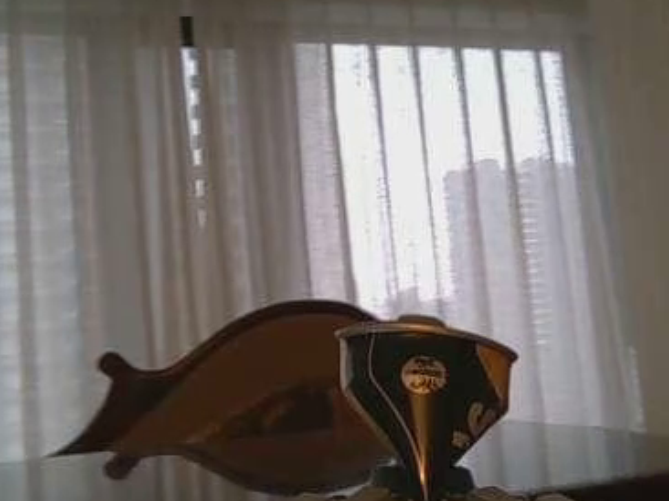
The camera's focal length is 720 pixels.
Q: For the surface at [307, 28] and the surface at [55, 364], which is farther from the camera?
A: The surface at [307, 28]
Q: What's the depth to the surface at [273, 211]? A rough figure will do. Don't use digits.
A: Two hundred forty-eight centimetres
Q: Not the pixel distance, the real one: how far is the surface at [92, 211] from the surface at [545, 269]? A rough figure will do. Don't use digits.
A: One hundred sixty centimetres
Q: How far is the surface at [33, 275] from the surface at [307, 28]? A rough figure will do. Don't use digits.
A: One hundred twenty-six centimetres
